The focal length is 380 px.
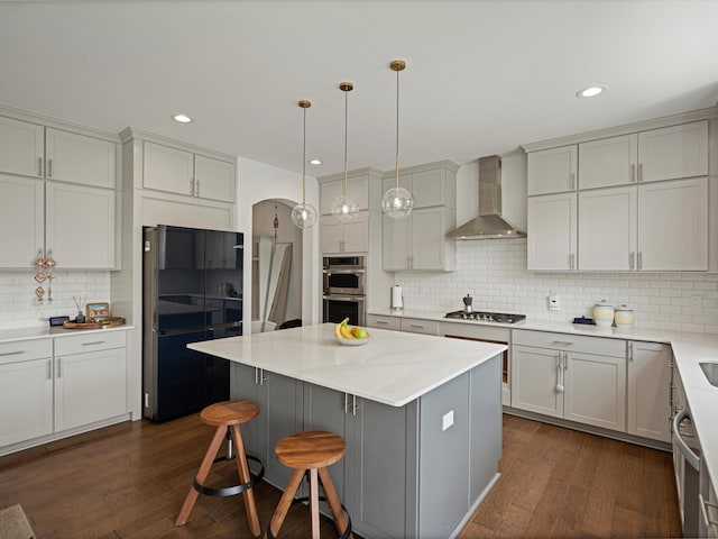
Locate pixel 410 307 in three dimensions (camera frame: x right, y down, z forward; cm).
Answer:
(70, 51, 516)

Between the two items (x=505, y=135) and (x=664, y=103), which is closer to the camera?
(x=664, y=103)

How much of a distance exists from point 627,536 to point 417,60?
9.61ft

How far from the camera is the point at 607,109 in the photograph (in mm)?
2980

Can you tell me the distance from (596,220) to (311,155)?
9.69 ft

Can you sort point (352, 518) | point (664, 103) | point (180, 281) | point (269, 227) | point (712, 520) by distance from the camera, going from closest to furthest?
1. point (712, 520)
2. point (352, 518)
3. point (664, 103)
4. point (180, 281)
5. point (269, 227)

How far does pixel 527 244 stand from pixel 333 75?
262 cm

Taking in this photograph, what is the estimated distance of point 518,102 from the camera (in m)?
2.88

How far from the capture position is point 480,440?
2322mm

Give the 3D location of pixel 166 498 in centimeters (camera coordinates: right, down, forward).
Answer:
(-120, 142, 235)

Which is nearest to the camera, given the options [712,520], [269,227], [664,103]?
[712,520]

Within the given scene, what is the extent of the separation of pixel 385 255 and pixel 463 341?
248cm

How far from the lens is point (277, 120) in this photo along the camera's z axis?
3270mm

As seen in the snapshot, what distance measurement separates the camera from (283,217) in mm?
6293

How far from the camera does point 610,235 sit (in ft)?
11.3

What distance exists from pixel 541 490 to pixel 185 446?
265 centimetres

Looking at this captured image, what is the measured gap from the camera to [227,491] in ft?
6.45

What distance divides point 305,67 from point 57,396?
3249 millimetres

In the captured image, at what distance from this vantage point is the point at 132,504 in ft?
7.48

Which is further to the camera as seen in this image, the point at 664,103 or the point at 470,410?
the point at 664,103

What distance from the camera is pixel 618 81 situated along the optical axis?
8.33 feet

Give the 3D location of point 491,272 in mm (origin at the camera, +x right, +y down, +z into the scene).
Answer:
(1570, 33, 4461)

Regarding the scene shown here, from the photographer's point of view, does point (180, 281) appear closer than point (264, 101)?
No
